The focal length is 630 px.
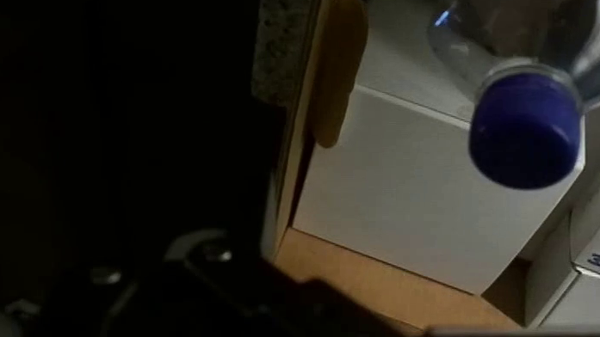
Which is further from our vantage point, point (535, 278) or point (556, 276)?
point (535, 278)

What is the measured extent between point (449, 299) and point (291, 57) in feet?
1.001

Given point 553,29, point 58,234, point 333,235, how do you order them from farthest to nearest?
1. point 58,234
2. point 333,235
3. point 553,29

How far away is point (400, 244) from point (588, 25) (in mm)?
243

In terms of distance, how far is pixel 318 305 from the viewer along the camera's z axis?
0.311 feet

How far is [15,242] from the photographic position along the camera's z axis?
2.297 meters

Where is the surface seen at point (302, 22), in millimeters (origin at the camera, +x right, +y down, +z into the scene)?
(3, -140, 598)

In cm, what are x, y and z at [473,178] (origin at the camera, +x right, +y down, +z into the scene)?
(10.0, 0.6, 35.9)

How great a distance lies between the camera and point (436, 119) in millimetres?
339

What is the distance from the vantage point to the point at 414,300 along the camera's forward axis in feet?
1.426

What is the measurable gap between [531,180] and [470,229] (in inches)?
8.67

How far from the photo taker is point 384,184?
15.25 inches

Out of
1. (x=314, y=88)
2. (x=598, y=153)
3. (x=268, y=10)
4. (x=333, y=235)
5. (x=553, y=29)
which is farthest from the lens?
(x=268, y=10)

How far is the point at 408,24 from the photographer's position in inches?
14.88

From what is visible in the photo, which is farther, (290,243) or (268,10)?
(268,10)

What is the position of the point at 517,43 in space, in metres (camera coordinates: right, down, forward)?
(0.075, -0.043, 0.210)

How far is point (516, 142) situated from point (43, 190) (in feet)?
6.813

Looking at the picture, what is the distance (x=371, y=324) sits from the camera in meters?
0.090

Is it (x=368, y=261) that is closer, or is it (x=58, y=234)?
(x=368, y=261)

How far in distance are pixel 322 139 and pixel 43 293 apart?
2479 millimetres

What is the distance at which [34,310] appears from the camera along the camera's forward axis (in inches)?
105.78

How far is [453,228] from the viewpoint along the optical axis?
0.396 metres
